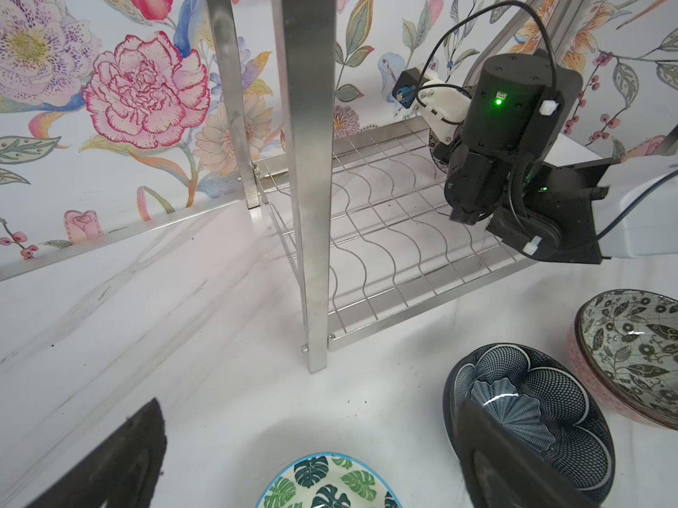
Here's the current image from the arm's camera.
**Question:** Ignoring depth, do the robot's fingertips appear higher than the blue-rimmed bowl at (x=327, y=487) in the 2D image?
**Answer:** Yes.

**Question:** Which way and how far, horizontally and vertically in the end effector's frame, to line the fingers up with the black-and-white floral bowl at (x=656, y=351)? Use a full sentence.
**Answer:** The in-plane displacement from the gripper axis to the black-and-white floral bowl at (x=656, y=351) amounts to 35.3 cm to the right and 13.3 cm down.

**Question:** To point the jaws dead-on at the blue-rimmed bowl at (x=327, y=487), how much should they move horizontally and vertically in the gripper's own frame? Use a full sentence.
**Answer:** The alignment correction needed for the blue-rimmed bowl at (x=327, y=487) in the tool frame is 1.7 cm to the right and 19.8 cm down.

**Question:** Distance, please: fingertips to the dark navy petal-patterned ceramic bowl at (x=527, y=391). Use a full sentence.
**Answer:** The gap between the jaw tips and the dark navy petal-patterned ceramic bowl at (x=527, y=391) is about 28.4 cm.

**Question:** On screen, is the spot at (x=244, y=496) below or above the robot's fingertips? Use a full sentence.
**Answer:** The spot at (x=244, y=496) appears below the robot's fingertips in the image.

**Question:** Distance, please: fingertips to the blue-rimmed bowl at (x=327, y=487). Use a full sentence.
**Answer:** The gap between the jaw tips and the blue-rimmed bowl at (x=327, y=487) is about 21.5 cm.

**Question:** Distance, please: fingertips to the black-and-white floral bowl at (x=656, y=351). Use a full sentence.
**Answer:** The gap between the jaw tips and the black-and-white floral bowl at (x=656, y=351) is about 40.9 cm.

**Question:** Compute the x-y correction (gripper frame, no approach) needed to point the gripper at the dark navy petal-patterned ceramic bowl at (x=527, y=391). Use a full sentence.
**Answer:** The sideways and vertical offset from the gripper's axis to the dark navy petal-patterned ceramic bowl at (x=527, y=391) is 20.5 cm to the right and 14.8 cm down.

